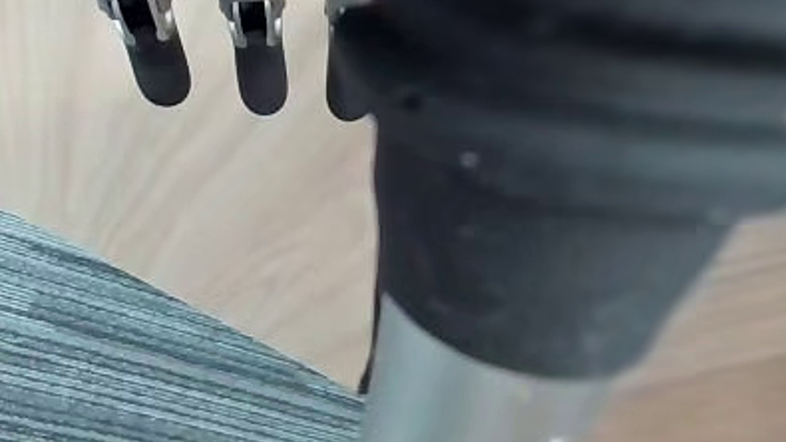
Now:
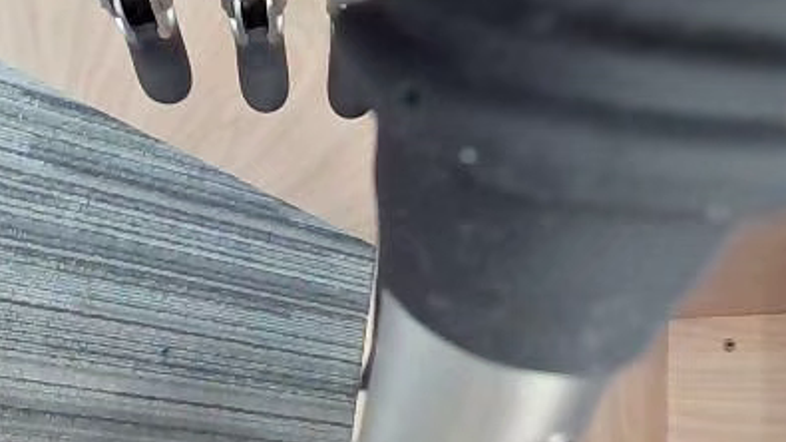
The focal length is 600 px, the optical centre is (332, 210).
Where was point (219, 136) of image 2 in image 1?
[245, 298]
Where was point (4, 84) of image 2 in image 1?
[13, 238]
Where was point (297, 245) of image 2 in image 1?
[315, 417]
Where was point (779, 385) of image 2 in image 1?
out of view
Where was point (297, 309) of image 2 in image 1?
out of view
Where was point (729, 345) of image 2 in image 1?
out of view
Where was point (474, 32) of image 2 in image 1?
on the gripper
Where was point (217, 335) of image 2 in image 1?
out of view
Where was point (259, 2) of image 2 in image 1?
on the gripper
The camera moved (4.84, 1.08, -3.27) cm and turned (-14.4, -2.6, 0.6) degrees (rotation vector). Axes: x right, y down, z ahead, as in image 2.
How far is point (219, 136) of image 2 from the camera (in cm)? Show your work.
Same point in image 1: (245, 298)
Lens distortion: small
Without the rotation = (245, 298) rotated by (14.4, 2.6, -0.6) degrees = (273, 147)
Shift in x = 273 − 219 = 54 px
Pixels from centre = 273 − 332 = -59 px
Depth = (focal length × move right − pixels from centre × move ahead) / shift = (600 × 4.84 − (-59) × (-3.27)) / 54 = (2904 − 192.93) / 54 = 2711.07 / 54 = 50.2 cm
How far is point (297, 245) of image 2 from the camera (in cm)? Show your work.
Same point in image 1: (315, 417)
Lens distortion: small
Without the rotation = (315, 417) rotated by (14.4, 2.6, -0.6) degrees = (344, 259)
Shift in x = 344 − 297 = 47 px
Pixels from centre = 344 − 332 = 12 px
Depth = (focal length × move right − pixels from centre × move ahead) / shift = (600 × 4.84 − 12 × (-3.27)) / 47 = (2904 − (-39.24)) / 47 = 2943.24 / 47 = 62.6 cm
